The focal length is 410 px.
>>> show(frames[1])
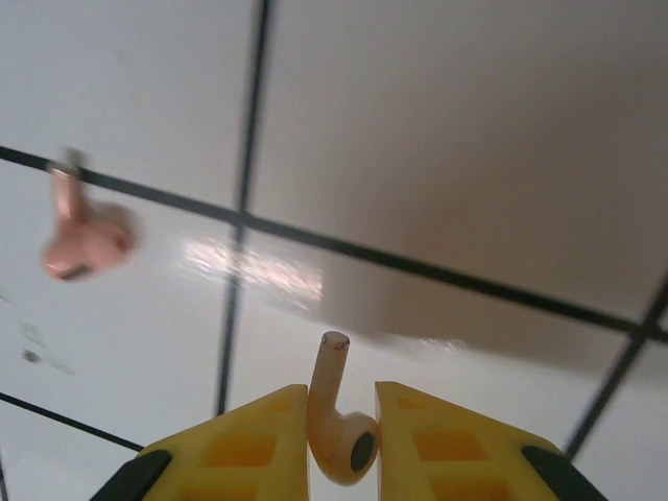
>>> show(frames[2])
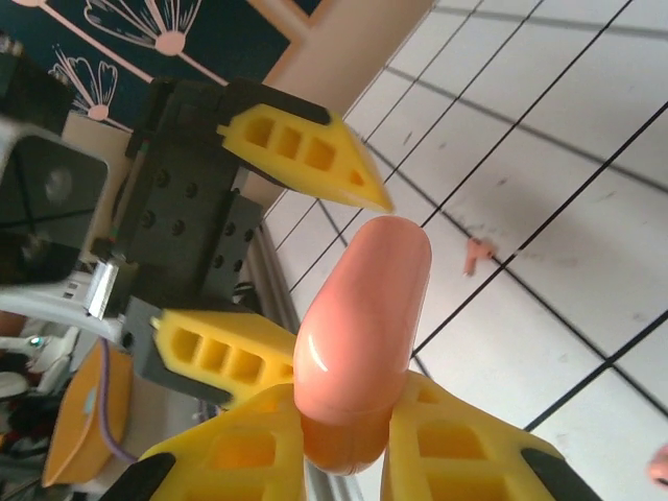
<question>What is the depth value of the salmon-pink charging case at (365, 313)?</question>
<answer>Approximately 0.073 m</answer>
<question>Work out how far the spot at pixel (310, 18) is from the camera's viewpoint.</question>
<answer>Approximately 0.620 m</answer>
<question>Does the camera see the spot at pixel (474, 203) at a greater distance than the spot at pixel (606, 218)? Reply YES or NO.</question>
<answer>YES</answer>
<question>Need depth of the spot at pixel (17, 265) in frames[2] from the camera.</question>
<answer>Approximately 0.104 m</answer>
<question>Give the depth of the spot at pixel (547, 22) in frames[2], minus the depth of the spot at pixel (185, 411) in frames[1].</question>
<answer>0.259 m</answer>
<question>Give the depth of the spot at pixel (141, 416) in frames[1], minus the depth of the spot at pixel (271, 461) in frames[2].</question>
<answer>0.076 m</answer>
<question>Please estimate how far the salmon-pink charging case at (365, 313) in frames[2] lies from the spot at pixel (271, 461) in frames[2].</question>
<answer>Approximately 0.030 m</answer>
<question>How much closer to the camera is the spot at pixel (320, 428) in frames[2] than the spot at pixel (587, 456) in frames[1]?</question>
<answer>0.035 m</answer>
